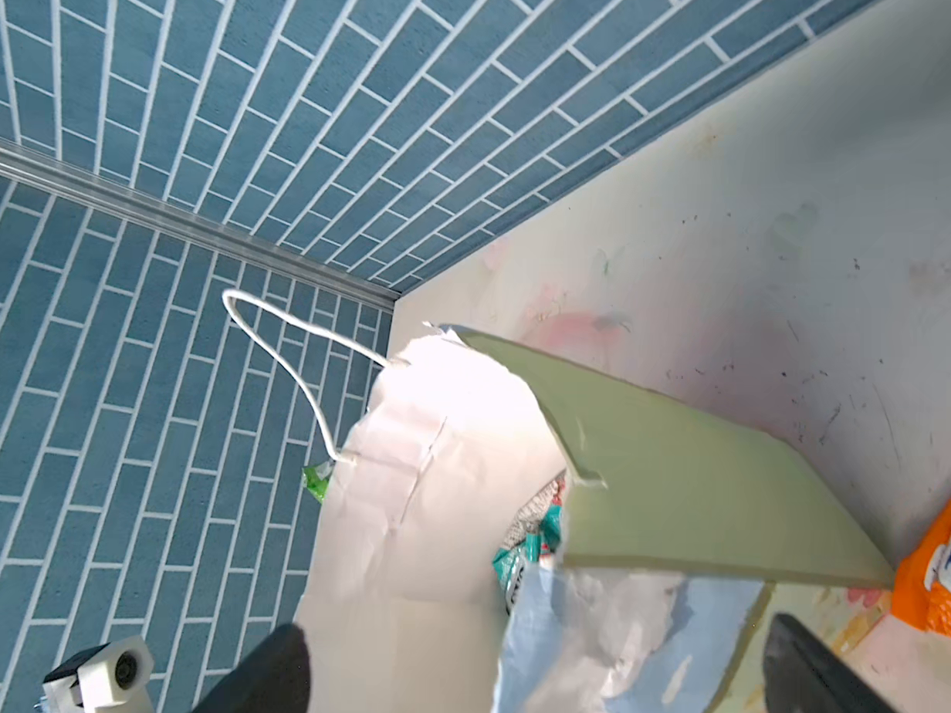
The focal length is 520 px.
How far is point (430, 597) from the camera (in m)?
0.342
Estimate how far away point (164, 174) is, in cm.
72.9
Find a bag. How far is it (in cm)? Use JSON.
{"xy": [609, 681], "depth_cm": 18.6}
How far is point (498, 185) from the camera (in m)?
0.692
